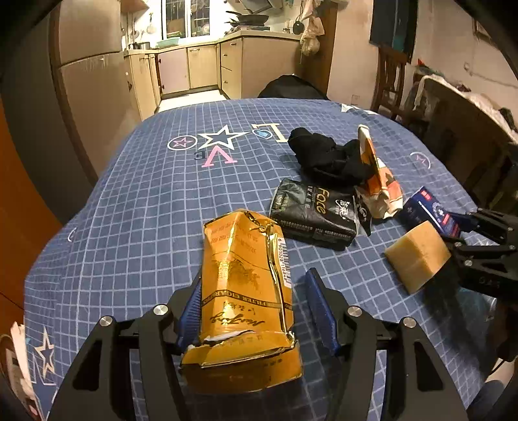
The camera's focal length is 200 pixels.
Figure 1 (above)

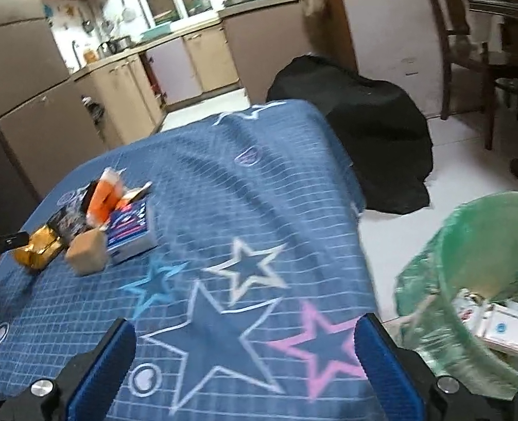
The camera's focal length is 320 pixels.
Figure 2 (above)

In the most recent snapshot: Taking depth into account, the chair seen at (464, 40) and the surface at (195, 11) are 112.0 in apart.
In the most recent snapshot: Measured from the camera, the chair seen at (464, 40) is 49.0 in away.
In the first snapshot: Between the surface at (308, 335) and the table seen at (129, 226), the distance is 6.1 in.
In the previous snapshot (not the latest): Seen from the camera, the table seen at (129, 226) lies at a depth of 5.5 in.
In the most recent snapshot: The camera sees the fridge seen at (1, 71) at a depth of 29.1 in.
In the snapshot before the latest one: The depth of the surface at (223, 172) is 7.3 in.
